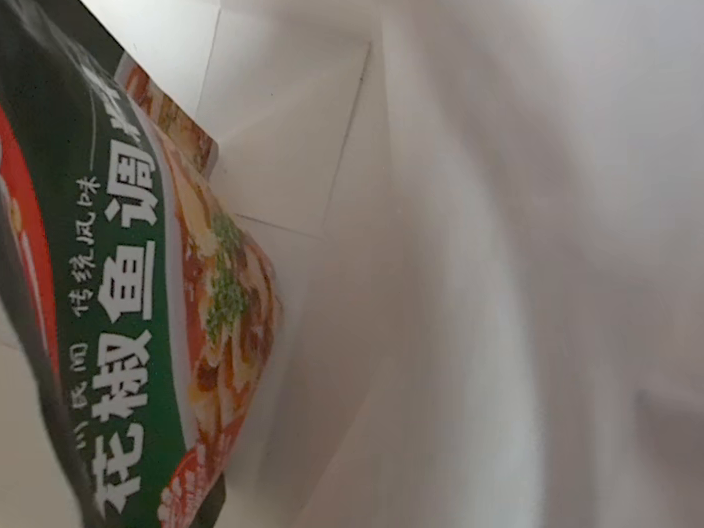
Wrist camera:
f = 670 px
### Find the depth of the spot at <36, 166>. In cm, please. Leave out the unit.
9.0

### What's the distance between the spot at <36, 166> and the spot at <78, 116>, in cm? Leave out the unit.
1.5

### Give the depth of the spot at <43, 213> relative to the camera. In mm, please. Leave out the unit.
90

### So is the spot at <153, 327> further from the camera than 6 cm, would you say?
Yes

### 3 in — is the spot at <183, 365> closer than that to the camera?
No

